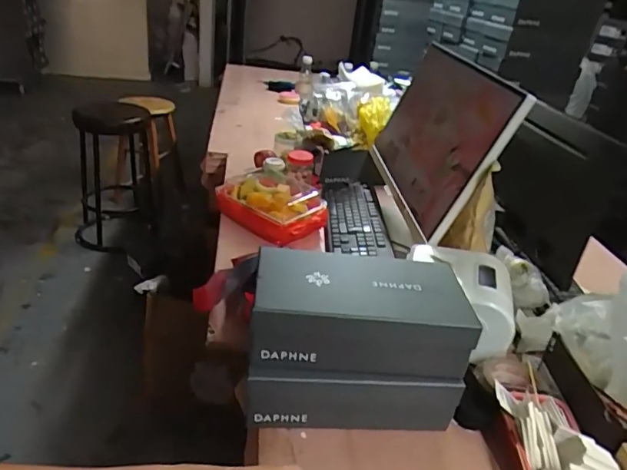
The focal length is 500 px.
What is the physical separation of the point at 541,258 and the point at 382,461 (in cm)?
57.1

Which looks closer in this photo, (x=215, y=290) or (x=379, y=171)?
(x=215, y=290)

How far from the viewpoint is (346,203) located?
4.271ft

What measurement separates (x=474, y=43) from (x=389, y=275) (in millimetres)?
1352

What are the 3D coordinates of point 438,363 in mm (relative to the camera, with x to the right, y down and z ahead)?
(171, 176, 685)

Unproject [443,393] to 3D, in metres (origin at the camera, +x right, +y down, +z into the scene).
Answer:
(0.180, 0.220, 0.695)

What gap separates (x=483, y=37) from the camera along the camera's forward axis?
5.678 feet

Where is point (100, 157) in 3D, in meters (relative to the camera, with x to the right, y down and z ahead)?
(-0.996, -0.361, 2.344)

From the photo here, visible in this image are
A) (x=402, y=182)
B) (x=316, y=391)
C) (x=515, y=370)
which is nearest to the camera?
(x=316, y=391)

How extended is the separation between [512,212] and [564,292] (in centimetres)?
22.5

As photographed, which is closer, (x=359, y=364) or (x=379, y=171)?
(x=359, y=364)

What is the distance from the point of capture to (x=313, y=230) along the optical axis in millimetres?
1161

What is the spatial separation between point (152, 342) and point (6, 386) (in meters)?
0.45

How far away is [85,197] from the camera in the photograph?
7.068ft

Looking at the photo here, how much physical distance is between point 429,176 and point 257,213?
1.327ft

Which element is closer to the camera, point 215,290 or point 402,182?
point 215,290

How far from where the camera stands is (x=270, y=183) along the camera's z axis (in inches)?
51.66

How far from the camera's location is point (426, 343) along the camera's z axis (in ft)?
2.20

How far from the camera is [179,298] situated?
1.39m

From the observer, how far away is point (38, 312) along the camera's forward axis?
1.80 metres

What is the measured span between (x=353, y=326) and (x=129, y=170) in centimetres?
207.8

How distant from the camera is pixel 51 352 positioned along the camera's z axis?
157.0cm

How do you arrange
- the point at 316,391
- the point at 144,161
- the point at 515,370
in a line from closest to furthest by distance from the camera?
the point at 316,391
the point at 515,370
the point at 144,161
